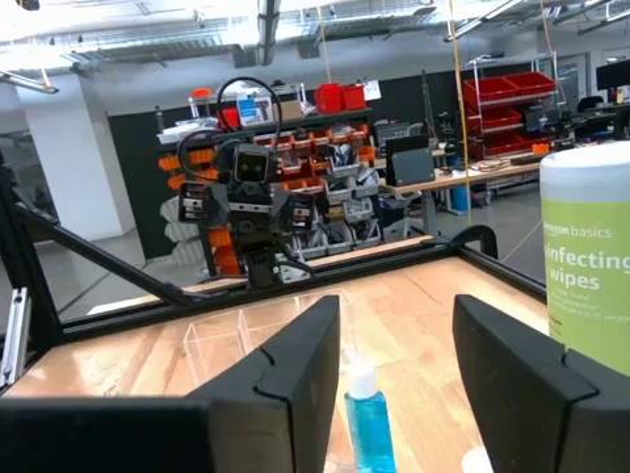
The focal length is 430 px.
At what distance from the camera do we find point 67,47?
14.364 ft

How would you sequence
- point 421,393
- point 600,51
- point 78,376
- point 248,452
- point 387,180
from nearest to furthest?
1. point 248,452
2. point 421,393
3. point 78,376
4. point 387,180
5. point 600,51

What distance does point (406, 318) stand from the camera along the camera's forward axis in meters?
0.572

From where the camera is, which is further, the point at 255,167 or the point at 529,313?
the point at 255,167

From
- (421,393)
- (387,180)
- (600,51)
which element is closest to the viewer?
(421,393)

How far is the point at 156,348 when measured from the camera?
0.644 m

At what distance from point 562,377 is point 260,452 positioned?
4.5 centimetres

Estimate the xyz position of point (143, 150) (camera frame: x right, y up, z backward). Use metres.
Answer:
(-1.460, 0.740, -3.793)

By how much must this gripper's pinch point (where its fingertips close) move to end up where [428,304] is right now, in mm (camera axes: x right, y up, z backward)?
(145, -80, -497)

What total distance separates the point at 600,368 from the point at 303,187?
7.542 feet

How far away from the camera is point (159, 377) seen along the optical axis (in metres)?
0.553

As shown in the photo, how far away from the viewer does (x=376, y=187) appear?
225.2cm

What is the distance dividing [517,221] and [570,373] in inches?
161.68

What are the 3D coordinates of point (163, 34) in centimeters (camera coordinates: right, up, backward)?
(-149.2, 200.4, -435.3)

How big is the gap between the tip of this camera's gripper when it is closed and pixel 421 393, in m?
0.336

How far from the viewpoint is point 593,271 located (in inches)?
11.58

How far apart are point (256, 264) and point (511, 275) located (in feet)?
1.387

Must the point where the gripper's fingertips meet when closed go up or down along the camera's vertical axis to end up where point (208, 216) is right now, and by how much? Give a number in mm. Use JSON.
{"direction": "up", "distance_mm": 46}

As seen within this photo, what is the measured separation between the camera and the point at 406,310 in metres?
0.600

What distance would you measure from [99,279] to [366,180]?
275.5cm

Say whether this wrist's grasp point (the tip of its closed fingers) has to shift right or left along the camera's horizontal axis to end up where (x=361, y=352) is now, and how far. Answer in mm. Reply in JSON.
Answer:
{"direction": "right", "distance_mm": 36}

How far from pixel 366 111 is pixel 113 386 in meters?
1.996

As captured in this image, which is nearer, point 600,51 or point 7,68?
point 7,68

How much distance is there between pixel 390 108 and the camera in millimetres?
4744

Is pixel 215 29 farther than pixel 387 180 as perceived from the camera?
Yes

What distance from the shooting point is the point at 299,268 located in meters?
0.804

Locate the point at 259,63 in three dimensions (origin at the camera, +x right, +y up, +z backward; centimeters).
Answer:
(-62.5, 198.2, -493.7)
